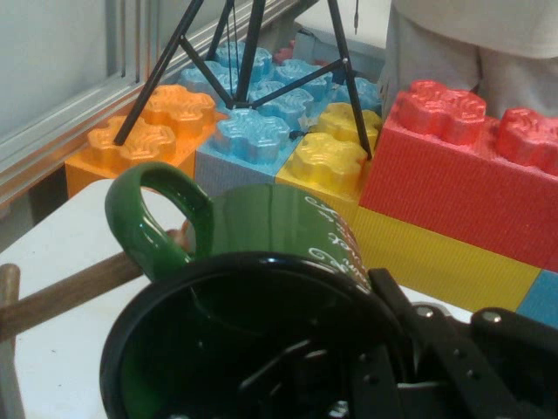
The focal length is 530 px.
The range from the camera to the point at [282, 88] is 99.8 cm.
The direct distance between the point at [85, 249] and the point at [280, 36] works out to 131.0 cm.
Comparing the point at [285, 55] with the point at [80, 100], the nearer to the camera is the point at [80, 100].
